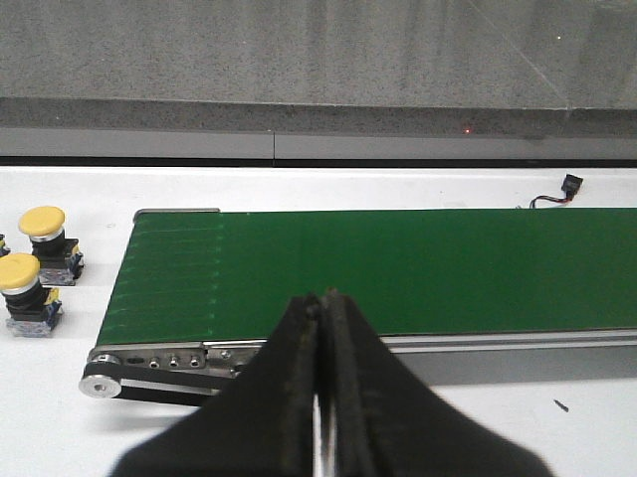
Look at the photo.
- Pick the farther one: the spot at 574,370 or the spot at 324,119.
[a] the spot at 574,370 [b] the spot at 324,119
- b
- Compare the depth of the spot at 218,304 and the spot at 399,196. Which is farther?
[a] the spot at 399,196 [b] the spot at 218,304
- a
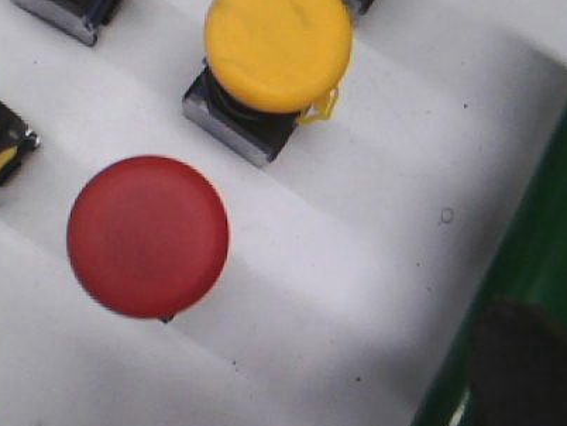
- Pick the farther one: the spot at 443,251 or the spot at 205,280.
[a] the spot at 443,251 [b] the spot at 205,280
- a
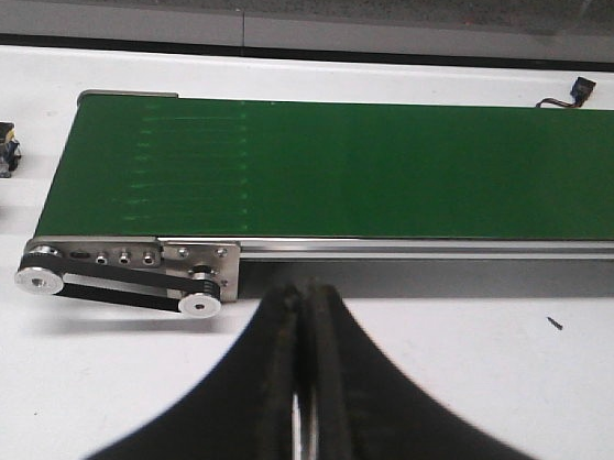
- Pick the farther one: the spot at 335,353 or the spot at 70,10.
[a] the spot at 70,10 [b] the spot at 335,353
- a
